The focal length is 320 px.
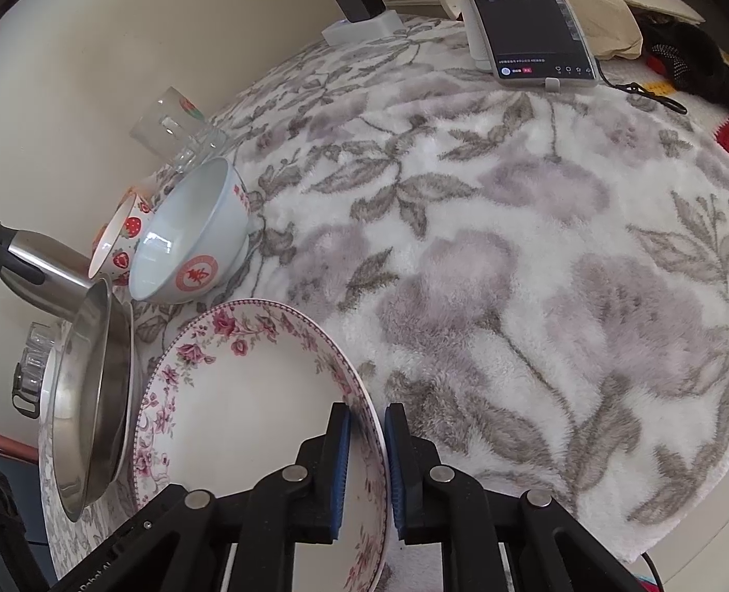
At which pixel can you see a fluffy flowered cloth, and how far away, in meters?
[512, 274], 0.124 meters

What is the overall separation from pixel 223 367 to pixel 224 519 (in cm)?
12.0

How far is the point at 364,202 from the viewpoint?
0.179 m

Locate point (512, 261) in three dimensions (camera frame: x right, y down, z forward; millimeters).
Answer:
(64, -16, 127)

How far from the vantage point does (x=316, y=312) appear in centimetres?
16.1

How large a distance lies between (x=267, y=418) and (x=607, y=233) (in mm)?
184

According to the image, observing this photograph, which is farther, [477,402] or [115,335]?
[115,335]

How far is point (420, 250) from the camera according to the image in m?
0.149

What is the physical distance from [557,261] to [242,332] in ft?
0.518

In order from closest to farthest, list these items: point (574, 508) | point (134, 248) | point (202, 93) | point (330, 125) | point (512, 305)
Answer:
point (574, 508)
point (512, 305)
point (330, 125)
point (134, 248)
point (202, 93)

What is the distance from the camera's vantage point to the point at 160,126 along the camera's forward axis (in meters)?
0.279

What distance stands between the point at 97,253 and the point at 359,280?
368 millimetres

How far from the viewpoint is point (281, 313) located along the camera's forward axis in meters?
0.139

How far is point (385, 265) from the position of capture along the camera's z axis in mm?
155

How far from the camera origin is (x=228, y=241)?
0.173 metres

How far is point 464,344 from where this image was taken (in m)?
0.122

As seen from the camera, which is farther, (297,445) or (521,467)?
(297,445)

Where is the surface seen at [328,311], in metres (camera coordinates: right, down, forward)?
(-0.018, 0.008, 0.158)
